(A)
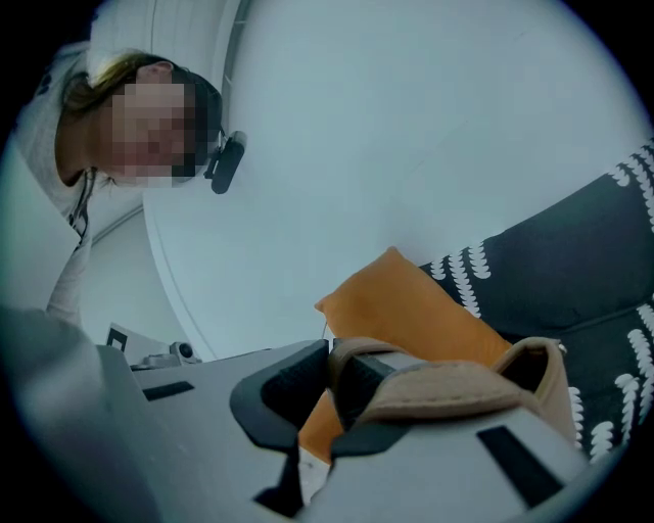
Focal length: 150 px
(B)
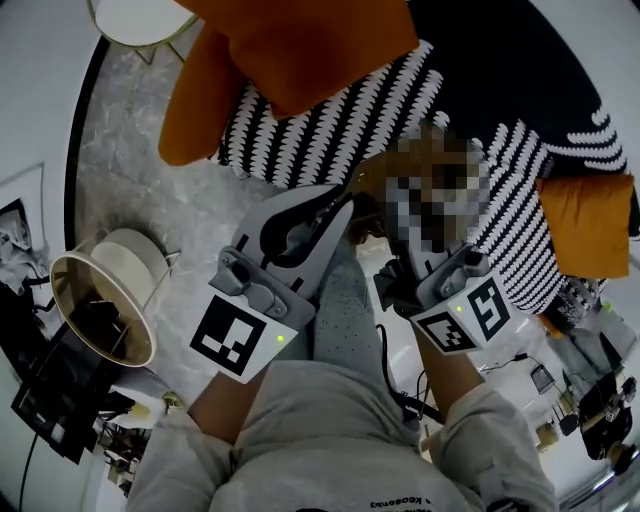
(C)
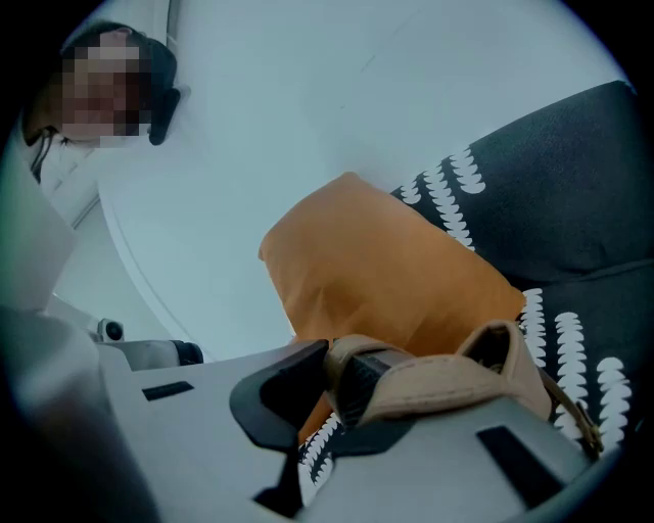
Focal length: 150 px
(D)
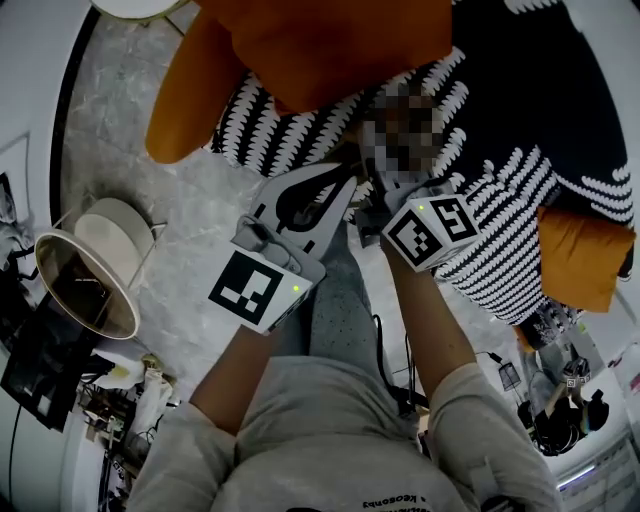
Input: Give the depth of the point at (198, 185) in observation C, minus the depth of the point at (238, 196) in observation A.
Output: -0.9 feet.
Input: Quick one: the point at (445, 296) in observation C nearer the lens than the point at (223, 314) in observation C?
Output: Yes.
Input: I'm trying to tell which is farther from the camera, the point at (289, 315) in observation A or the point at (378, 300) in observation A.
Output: The point at (289, 315) in observation A.
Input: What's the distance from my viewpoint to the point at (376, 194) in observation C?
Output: Approx. 1.0 feet.
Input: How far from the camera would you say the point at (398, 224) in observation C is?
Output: Approx. 0.8 feet.
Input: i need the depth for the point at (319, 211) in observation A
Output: Approx. 2.9 feet.
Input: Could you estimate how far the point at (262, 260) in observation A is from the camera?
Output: Approx. 4.1 feet.
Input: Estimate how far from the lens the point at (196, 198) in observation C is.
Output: Approx. 3.2 feet.
